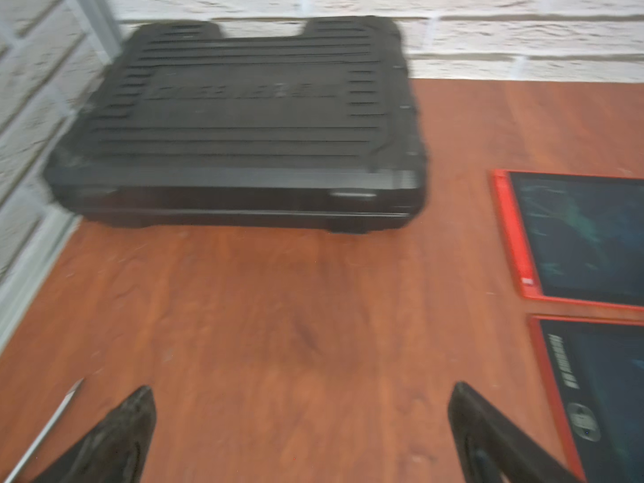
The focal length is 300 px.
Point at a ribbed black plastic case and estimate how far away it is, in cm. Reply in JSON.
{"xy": [236, 126], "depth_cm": 29.4}
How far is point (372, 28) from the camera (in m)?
0.374
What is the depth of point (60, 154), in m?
0.292
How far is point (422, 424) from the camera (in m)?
0.222
